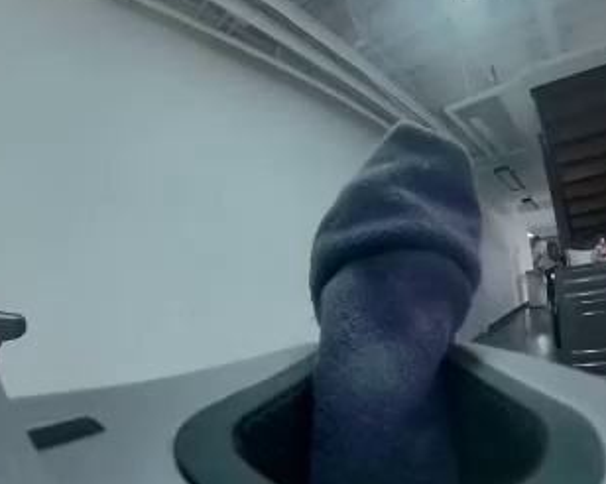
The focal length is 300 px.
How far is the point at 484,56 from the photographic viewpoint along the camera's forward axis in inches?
66.41

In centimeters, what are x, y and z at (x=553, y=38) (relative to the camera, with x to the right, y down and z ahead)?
(157.2, -134.6, 118.1)

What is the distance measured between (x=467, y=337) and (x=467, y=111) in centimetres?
259.3

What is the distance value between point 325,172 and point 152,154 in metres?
1.10

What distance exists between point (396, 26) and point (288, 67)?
2.624 ft

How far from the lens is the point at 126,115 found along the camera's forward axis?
1.26m

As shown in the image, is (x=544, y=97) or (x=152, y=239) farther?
(x=544, y=97)

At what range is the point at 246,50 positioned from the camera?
1.52 m

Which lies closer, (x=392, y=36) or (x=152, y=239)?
(x=152, y=239)

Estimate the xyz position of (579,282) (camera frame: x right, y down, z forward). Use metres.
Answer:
(1.712, 0.329, 1.352)

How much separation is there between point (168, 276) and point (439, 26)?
2.18m

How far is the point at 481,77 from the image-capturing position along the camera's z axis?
6.361ft

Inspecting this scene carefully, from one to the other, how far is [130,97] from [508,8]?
2.25 meters

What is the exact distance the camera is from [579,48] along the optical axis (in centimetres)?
120.9

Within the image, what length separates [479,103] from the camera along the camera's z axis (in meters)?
2.13

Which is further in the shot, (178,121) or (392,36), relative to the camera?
(392,36)

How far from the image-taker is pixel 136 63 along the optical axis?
1.28 meters

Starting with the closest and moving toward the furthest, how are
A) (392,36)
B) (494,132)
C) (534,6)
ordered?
(534,6) → (392,36) → (494,132)

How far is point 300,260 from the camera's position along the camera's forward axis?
1800 millimetres

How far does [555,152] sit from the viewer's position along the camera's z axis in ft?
6.89

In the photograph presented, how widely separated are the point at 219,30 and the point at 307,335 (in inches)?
68.47

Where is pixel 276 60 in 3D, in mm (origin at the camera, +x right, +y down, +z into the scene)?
(-210, -1069, 1611)

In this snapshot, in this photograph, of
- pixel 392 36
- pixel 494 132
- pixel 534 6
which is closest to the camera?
pixel 534 6
